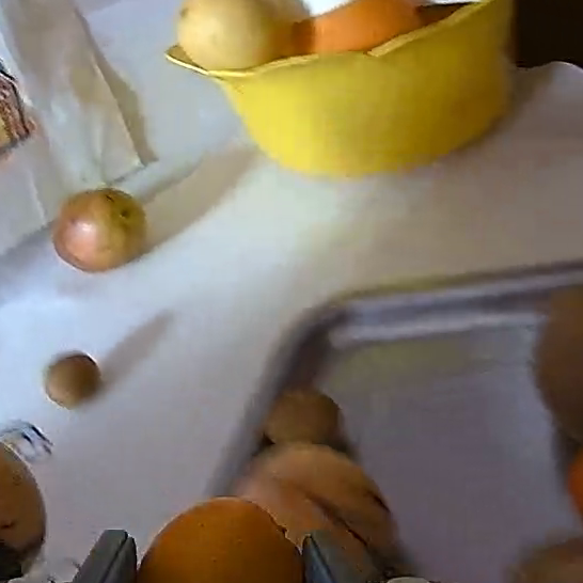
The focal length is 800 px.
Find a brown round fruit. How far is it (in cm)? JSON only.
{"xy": [99, 229], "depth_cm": 45.4}
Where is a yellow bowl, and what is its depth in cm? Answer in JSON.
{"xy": [402, 104], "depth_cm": 38.6}
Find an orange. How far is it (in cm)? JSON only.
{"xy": [223, 576], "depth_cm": 12.9}
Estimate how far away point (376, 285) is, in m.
0.377
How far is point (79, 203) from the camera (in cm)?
46.0
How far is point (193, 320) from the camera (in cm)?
41.3
